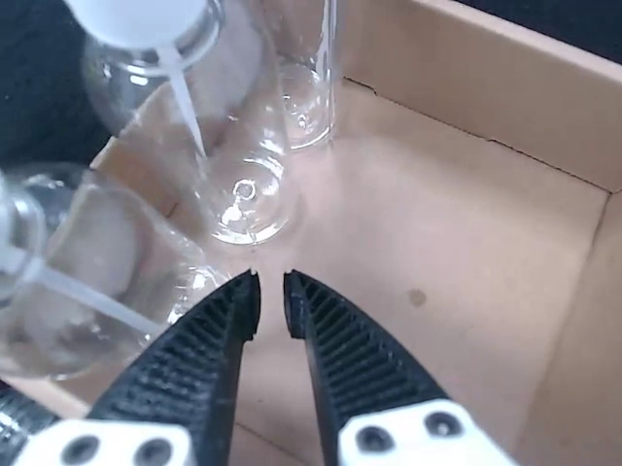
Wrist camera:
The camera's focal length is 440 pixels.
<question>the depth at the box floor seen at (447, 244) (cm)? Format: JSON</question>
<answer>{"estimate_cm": 17.5}</answer>
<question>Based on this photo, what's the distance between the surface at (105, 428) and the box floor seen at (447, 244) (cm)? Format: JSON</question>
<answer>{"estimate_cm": 13.7}</answer>
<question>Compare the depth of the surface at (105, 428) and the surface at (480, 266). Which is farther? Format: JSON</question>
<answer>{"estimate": "surface at (480, 266)"}</answer>
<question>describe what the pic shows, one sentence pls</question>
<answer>A gripper with two black ribbed fingers is over an open cardboard box, with clear bottles with white dip tubes on the left side.</answer>
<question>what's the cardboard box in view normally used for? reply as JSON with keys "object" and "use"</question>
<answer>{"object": "cardboard box", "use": "storing or shipping items"}</answer>
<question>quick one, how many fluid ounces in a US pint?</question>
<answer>16 fl oz</answer>
